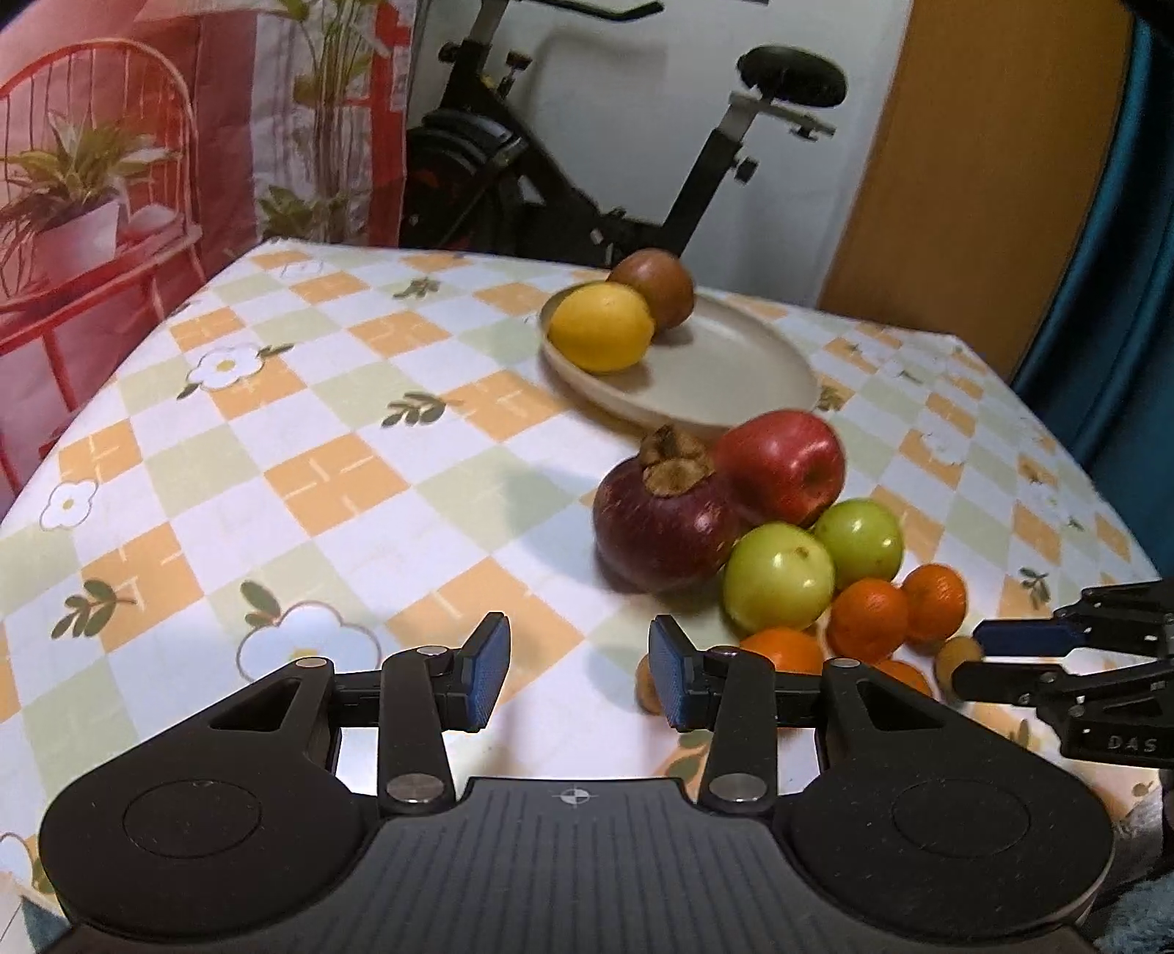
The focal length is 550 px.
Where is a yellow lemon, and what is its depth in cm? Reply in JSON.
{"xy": [601, 326], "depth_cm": 30.3}
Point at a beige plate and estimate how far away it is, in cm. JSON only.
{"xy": [723, 369], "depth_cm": 37.1}
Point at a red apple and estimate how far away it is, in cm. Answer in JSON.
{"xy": [780, 461], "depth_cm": 22.8}
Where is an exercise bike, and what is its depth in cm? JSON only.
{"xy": [470, 153], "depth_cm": 98.6}
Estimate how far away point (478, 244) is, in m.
1.135
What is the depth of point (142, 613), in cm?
17.1
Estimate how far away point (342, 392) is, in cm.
29.3
